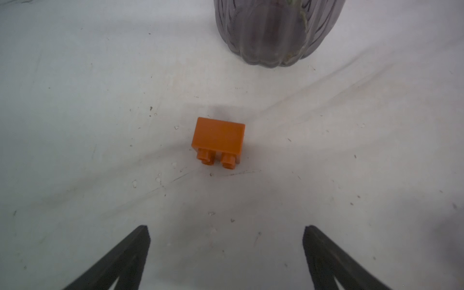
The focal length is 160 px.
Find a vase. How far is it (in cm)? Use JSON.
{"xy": [274, 32], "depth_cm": 12.0}
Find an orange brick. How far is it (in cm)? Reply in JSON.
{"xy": [217, 141], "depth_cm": 10.4}
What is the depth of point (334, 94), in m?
0.140
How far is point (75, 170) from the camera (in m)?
0.135
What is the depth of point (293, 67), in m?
0.151
